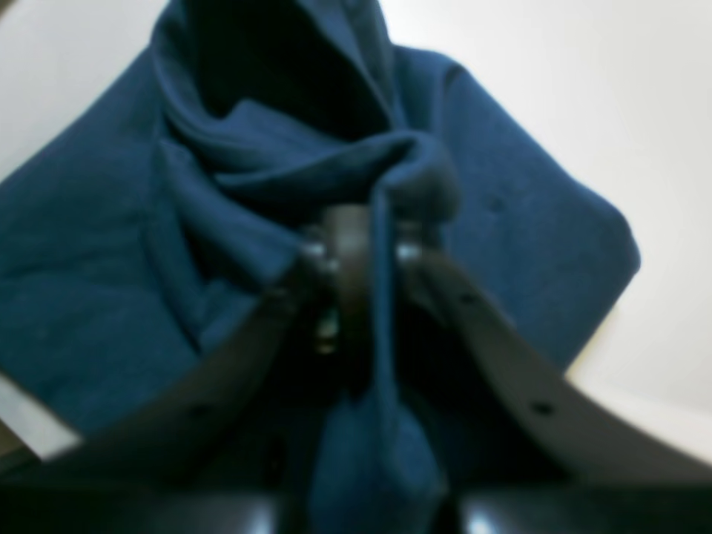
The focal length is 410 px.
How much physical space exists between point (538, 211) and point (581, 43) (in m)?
0.114

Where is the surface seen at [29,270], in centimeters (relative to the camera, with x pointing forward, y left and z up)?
(15.8, 12.2, -0.1)

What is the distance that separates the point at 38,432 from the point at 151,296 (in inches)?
2.64

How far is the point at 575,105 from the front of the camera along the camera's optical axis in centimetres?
18.6

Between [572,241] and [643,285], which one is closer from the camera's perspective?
[572,241]

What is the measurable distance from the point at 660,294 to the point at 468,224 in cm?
11.2

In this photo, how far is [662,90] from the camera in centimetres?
18.9

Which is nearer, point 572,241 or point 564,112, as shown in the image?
point 572,241

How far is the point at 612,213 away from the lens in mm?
138

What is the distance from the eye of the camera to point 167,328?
0.159m

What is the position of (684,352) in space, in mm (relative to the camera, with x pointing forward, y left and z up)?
(176, -149, -39)

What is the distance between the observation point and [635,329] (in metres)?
0.176

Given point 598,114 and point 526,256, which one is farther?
point 598,114

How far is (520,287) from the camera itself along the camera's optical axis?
133mm

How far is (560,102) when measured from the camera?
0.609 ft

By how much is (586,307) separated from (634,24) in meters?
0.156

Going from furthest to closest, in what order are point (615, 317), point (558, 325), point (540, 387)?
1. point (615, 317)
2. point (558, 325)
3. point (540, 387)

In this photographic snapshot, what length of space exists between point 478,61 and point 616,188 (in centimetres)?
8.7

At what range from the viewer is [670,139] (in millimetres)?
186

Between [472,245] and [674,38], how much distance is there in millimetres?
168

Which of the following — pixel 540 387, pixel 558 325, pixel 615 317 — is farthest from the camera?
pixel 615 317

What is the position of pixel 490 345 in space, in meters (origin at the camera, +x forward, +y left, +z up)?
(0.068, -0.023, -0.013)

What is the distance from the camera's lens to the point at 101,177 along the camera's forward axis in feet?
0.508
